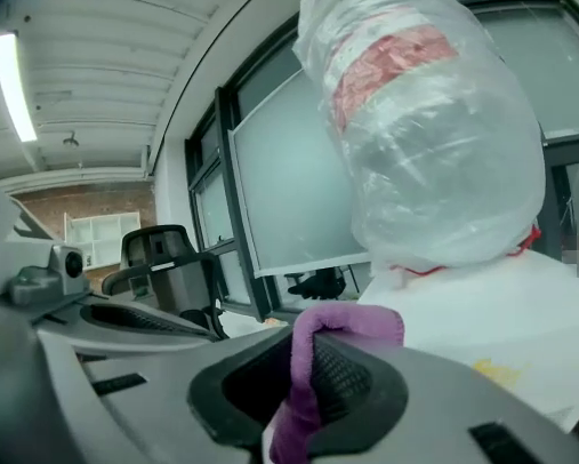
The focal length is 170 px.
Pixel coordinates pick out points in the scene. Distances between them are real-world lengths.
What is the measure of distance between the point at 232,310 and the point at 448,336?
1.90 metres

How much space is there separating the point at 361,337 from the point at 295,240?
0.98m

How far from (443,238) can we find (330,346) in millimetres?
126

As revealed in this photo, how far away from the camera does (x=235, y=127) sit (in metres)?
1.40

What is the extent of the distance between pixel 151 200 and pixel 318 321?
10.574 ft

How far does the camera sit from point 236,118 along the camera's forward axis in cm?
141.7

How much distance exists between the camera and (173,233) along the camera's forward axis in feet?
2.23

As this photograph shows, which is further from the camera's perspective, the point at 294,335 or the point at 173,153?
the point at 173,153

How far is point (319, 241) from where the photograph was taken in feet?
3.11

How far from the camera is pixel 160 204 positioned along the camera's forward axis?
2.09 m

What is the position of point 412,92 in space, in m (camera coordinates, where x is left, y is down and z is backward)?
(-0.100, -0.121, -0.102)

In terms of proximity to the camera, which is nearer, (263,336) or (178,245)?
(263,336)

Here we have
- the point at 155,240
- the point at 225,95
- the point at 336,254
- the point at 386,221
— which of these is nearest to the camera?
the point at 386,221

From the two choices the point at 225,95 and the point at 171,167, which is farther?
the point at 171,167

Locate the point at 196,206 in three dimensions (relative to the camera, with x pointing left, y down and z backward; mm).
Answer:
(1101, -309, -1942)

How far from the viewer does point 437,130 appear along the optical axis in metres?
0.10

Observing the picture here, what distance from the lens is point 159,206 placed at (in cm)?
214.1

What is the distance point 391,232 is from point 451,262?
6.9 centimetres

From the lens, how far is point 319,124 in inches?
33.83

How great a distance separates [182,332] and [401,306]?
0.20m

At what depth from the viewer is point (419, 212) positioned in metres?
0.12

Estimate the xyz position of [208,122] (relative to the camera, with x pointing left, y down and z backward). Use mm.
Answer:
(967, -1277, -1774)

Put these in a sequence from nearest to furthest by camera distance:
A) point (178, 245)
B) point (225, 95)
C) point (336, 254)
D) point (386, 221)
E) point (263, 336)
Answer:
point (263, 336) < point (386, 221) < point (178, 245) < point (336, 254) < point (225, 95)
